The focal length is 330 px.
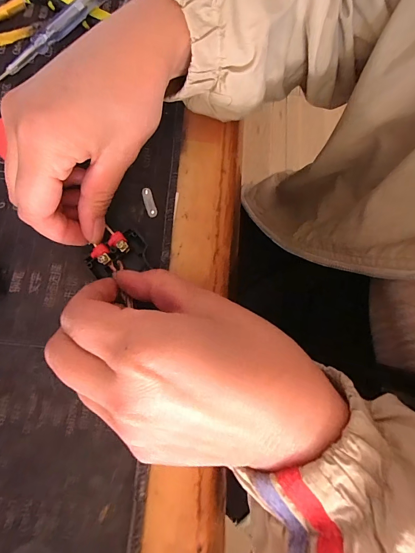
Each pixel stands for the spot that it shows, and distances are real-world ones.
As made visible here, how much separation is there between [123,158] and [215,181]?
8.3cm

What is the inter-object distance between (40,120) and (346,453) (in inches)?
7.32

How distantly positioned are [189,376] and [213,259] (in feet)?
0.353

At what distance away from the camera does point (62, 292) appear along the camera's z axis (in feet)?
0.670

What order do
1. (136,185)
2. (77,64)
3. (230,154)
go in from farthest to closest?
(230,154), (136,185), (77,64)

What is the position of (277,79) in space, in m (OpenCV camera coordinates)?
(0.052, -0.149, 0.232)

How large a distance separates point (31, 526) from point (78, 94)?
220mm

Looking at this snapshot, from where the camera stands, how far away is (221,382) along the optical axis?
0.136 m

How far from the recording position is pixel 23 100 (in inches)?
5.29

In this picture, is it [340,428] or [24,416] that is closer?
[340,428]

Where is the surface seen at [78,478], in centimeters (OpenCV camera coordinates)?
(-7.2, 10.7, 19.1)

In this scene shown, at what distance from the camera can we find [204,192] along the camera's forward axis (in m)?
0.231

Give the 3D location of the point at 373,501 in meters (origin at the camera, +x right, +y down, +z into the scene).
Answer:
(0.062, 0.083, 0.149)

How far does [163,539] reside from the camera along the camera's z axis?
198mm

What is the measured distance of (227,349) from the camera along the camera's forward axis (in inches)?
5.55

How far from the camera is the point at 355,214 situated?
0.929 feet

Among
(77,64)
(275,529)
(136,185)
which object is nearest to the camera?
(77,64)

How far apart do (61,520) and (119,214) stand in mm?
173

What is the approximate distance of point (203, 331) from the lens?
0.466 feet

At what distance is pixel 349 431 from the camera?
0.151 m

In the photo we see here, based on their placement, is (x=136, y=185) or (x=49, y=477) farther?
(x=136, y=185)

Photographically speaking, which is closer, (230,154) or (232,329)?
(232,329)

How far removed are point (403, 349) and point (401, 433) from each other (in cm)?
11.4
